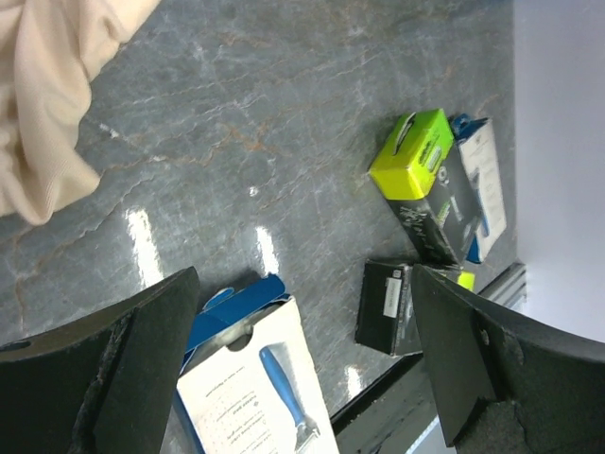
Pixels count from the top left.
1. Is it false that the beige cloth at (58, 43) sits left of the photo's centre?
No.
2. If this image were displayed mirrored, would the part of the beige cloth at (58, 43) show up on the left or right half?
Right.
